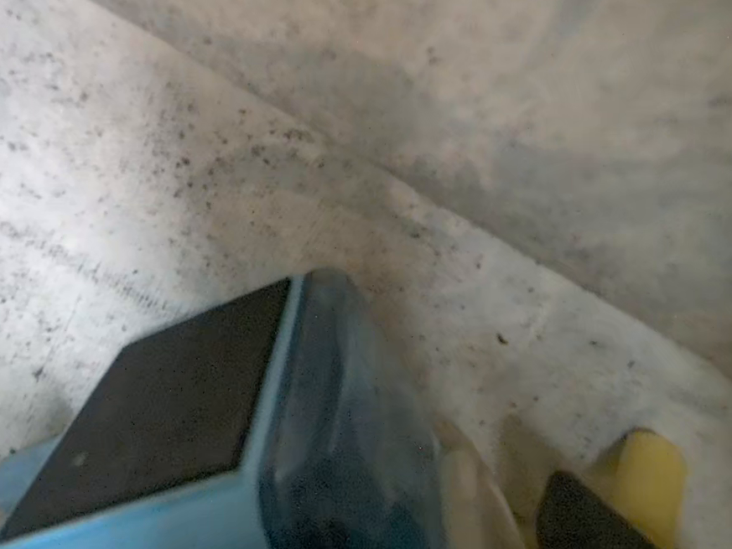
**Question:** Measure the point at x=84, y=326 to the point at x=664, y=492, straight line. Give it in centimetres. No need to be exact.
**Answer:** 12 cm

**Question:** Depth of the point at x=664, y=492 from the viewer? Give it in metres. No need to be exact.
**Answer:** 0.13 m

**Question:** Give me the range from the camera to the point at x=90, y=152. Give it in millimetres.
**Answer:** 103 mm

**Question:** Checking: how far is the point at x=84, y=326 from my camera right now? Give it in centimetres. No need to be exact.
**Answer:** 11 cm

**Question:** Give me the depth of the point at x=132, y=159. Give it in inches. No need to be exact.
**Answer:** 4 in

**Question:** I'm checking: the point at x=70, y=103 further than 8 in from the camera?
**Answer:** No

